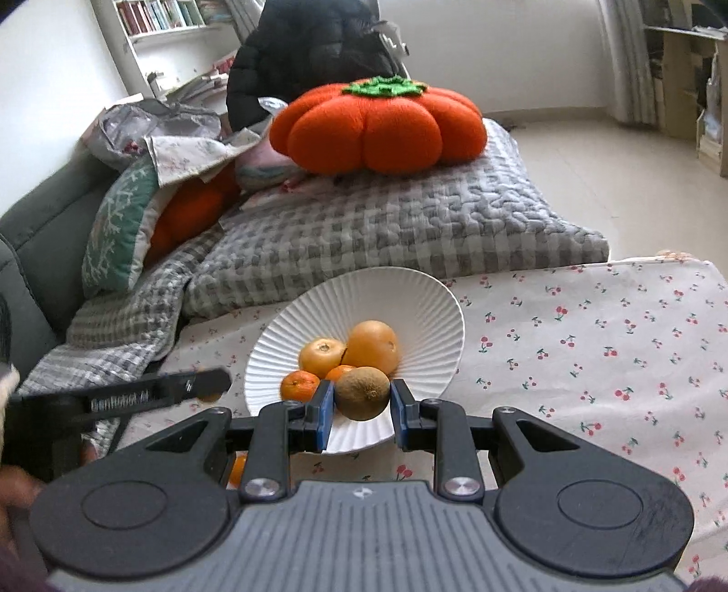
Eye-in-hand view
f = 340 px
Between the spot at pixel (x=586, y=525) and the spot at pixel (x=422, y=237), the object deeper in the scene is the spot at pixel (x=422, y=237).
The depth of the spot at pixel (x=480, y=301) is 34.0 centimetres.
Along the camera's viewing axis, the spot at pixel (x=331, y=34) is 88.7 centimetres out.
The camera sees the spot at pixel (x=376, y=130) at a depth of 41.6 centimetres.
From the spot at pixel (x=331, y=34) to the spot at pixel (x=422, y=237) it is 102.2 centimetres.
